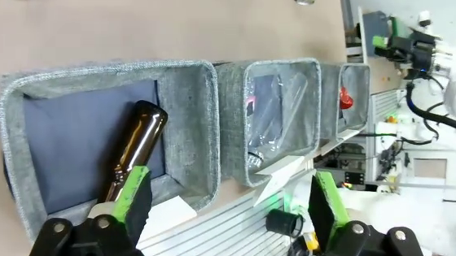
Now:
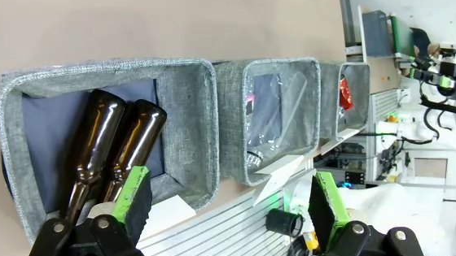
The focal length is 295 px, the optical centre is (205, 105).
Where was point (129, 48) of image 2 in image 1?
[130, 49]
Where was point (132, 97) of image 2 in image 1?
[133, 98]
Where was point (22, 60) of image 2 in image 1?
[23, 61]
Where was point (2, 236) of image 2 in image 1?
[3, 237]
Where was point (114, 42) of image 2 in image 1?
[115, 43]
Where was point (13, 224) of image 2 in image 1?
[14, 225]
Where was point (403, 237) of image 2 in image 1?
on the gripper
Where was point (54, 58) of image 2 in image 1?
[55, 59]
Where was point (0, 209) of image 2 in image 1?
[1, 210]
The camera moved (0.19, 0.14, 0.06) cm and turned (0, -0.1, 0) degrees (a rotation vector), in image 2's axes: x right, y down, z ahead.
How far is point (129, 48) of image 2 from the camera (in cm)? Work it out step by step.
Same point in image 1: (130, 49)
Lens distortion: small
Without the rotation = (130, 49) rotated by (0, 0.1, 0) degrees = (131, 49)
Shift in x = 131 - 129 = 2 px, too small to triangulate
Depth by eye ~ 43.8 cm
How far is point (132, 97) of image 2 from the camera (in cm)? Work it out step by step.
Same point in image 1: (133, 98)
Lens distortion: small
Without the rotation = (133, 98) rotated by (0, 0.1, 0) degrees = (134, 98)
Shift in x = 134 - 132 = 2 px, too small to triangulate
Depth by eye ~ 42.9 cm
